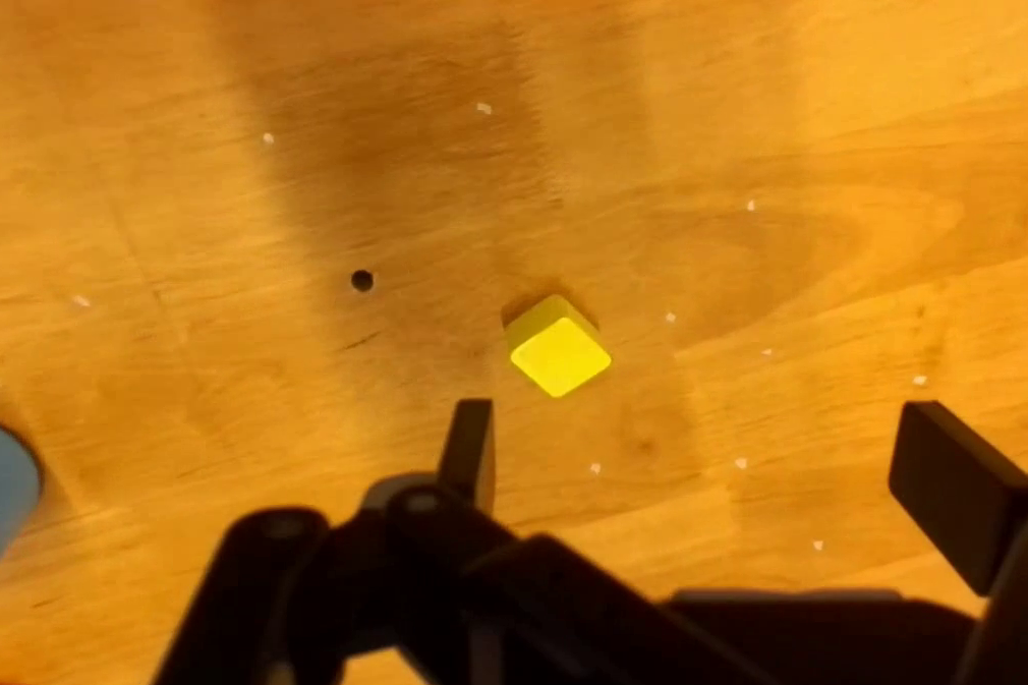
Edge to edge, how wide is the yellow block near (557, 352)? Tell me briefly.
About 3.3 centimeters across.

